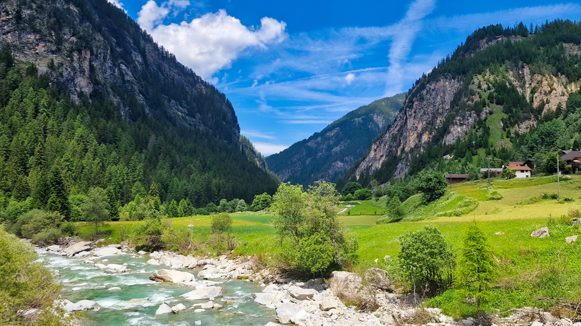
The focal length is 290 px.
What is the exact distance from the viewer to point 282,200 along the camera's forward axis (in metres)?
36.6

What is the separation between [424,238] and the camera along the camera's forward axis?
22547mm

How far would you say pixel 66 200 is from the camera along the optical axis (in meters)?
79.3

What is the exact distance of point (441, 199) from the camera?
239 feet

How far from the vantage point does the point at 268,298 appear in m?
28.7

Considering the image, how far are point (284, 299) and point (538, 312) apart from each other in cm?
1876

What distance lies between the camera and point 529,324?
15.7m

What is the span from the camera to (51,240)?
205ft

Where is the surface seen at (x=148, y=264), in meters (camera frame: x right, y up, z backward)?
(-22.82, -16.31, -47.16)

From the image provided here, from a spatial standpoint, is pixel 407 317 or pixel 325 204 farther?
pixel 325 204

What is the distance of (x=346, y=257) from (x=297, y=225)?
7031 mm

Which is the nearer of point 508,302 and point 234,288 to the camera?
point 508,302

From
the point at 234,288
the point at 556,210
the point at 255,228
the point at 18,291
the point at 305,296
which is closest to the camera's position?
the point at 18,291

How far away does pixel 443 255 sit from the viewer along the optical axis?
21891 millimetres

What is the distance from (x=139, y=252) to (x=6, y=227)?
32251 millimetres

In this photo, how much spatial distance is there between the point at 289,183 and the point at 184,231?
102 ft

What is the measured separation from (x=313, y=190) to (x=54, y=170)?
8007cm

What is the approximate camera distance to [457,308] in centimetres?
1934

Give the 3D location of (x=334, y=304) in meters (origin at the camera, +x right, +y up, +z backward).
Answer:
(3.71, -11.96, -24.67)

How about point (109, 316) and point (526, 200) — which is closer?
point (109, 316)

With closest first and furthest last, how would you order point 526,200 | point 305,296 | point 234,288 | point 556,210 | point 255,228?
point 305,296
point 234,288
point 556,210
point 526,200
point 255,228

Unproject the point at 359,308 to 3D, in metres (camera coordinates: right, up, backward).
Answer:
(5.67, -11.93, -24.00)

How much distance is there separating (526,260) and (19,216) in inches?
3556
